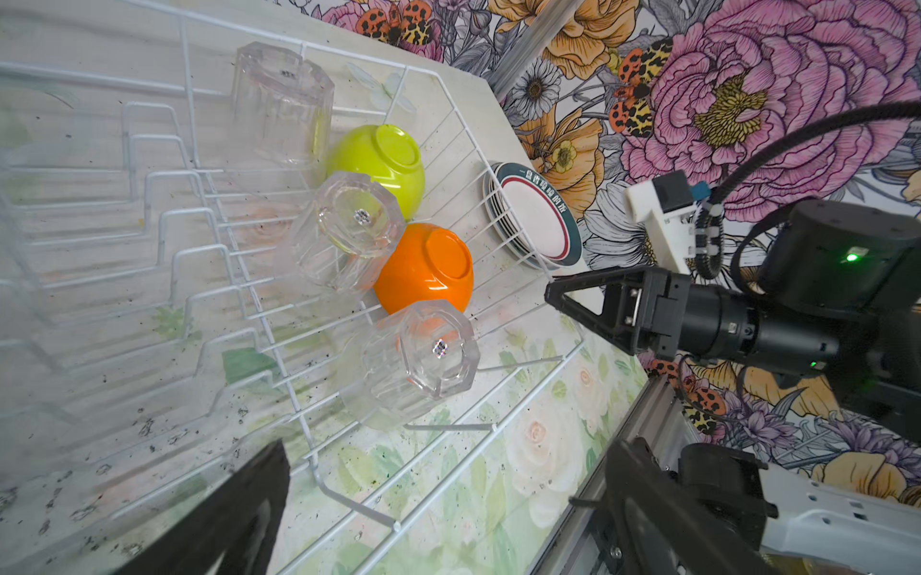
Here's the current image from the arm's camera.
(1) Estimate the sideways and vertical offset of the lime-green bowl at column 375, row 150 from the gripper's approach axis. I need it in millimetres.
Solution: left 67 millimetres; up 49 millimetres
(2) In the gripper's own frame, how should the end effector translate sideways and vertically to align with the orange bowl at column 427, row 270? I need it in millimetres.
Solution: left 17 millimetres; down 40 millimetres
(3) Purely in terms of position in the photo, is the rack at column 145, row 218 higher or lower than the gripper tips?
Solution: higher
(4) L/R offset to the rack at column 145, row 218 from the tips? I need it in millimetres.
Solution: left 224 millimetres
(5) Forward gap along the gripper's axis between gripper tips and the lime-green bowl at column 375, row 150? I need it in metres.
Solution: 0.275 metres
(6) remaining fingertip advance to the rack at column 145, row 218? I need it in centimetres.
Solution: 17.6 centimetres
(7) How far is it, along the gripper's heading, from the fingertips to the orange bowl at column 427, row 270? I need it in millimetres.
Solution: 207 millimetres
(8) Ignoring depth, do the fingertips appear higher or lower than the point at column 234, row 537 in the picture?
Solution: higher
